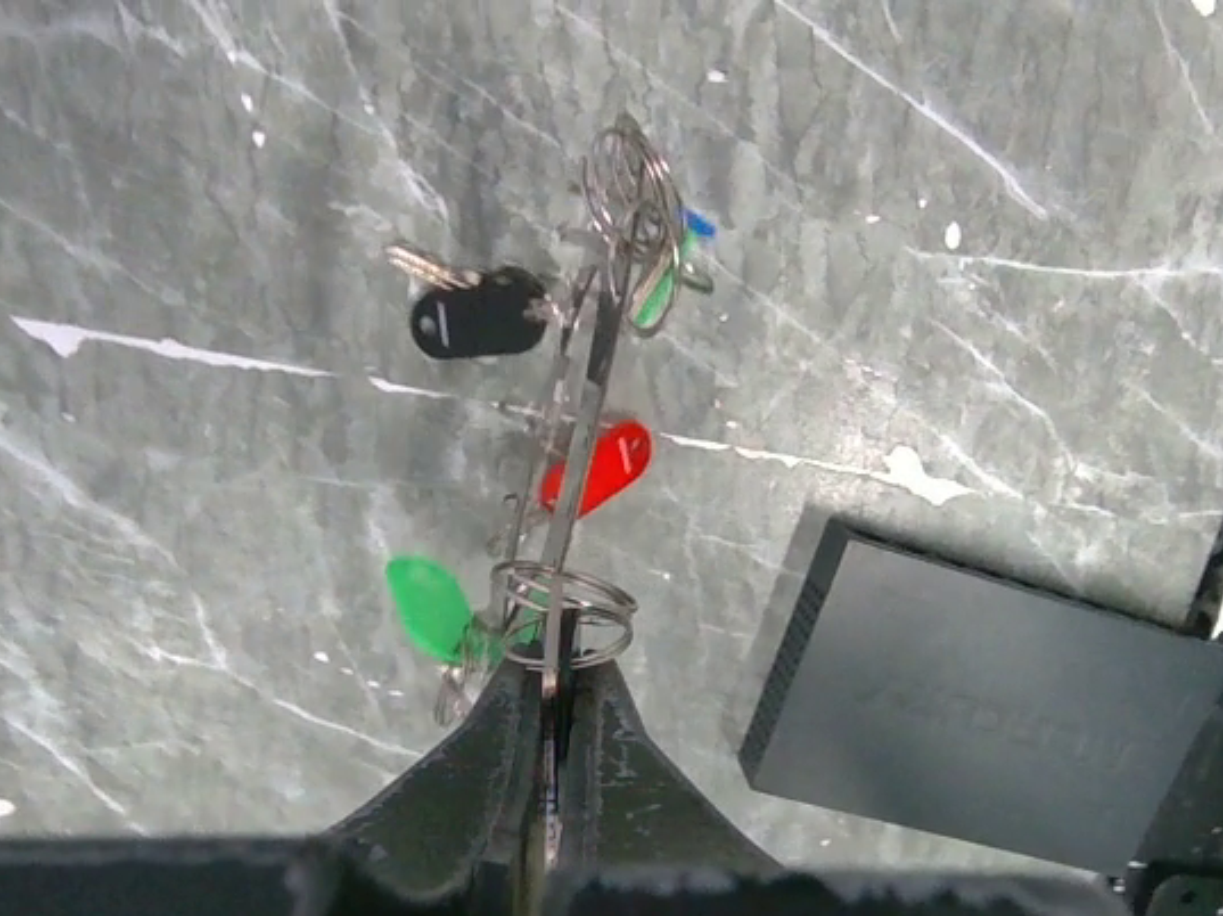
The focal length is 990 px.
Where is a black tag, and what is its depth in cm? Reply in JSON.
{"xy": [470, 320], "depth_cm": 31.9}
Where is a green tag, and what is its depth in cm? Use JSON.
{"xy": [431, 602], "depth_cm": 35.3}
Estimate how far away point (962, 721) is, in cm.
35.8
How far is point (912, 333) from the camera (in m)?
0.339
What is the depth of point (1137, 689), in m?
0.360
